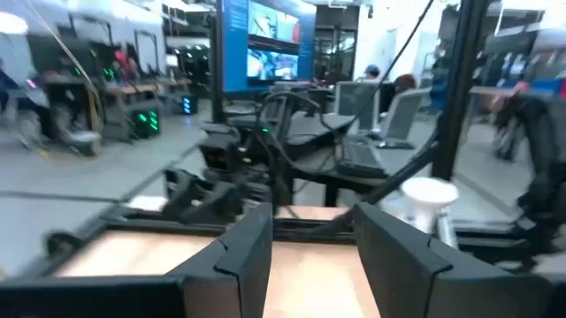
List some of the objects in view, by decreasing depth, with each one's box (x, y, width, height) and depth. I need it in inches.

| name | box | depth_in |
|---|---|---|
| computer monitor | [166, 55, 13, 12] | 199.5 |
| black metal frame | [68, 12, 46, 35] | 156.1 |
| computer monitor | [89, 41, 31, 27] | 150.1 |
| computer monitor | [57, 37, 45, 40] | 142.8 |
| computer monitor | [27, 34, 34, 40] | 134.3 |
| computer monitor | [380, 88, 51, 53] | 63.1 |
| computer monitor | [217, 0, 100, 92] | 43.8 |
| black metal frame | [208, 1, 18, 122] | 37.1 |
| black keyboard | [336, 138, 51, 40] | 35.1 |
| black metal frame | [432, 0, 58, 181] | 19.4 |

